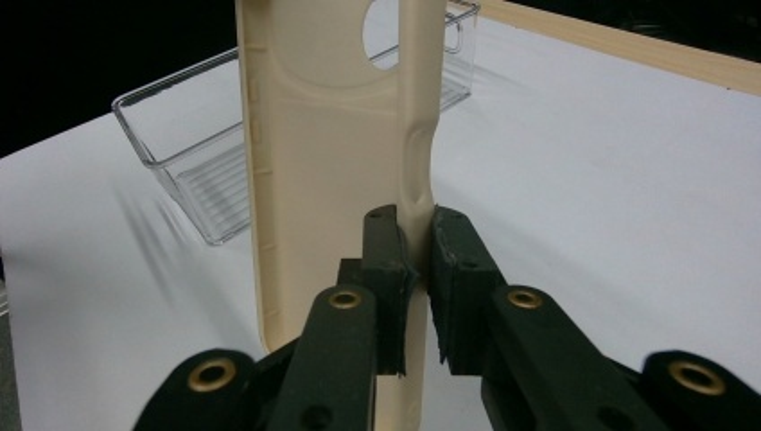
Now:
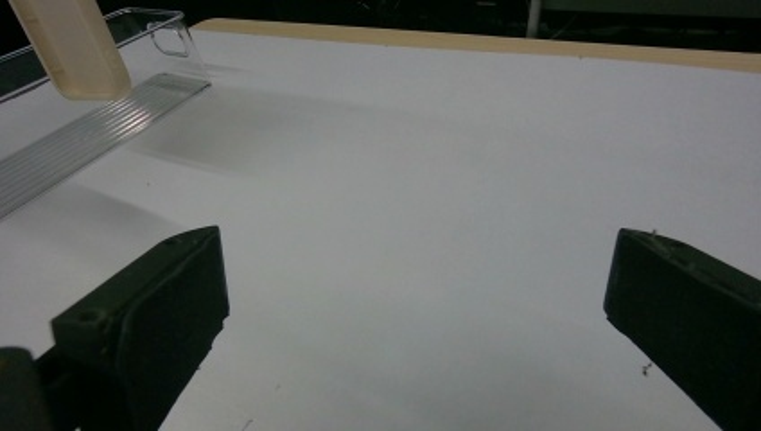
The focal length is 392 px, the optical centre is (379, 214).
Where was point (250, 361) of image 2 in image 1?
out of view
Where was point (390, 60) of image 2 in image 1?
[742, 117]
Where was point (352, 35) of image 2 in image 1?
[648, 50]
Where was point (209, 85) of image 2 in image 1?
[468, 93]
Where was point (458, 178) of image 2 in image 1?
out of view
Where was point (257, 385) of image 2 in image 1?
out of view
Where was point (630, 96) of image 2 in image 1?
out of view
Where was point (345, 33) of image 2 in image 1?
[635, 45]
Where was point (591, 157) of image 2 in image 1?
out of view
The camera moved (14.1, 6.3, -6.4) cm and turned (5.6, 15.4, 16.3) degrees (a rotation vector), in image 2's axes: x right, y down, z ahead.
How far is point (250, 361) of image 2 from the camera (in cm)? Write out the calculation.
In image 1: out of view, so can't triangulate
Depth by eye: about 18.9 cm
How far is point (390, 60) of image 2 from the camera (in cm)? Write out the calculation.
In image 1: (742, 117)
Lens distortion: small
Corrected for the turn = (742, 117) rotated by (-5.6, -15.4, -16.3) degrees = (550, 103)
Shift in x = 550 - 390 = 160 px
Pixels from centre = 550 - 379 = 171 px
Depth = (focal length * move right - pixels from centre * move ahead) / shift = (392 * 14.1 - 171 * (-6.4)) / 160 = (5527.2 - (-1094.4)) / 160 = 6621.6 / 160 = 41.4 cm
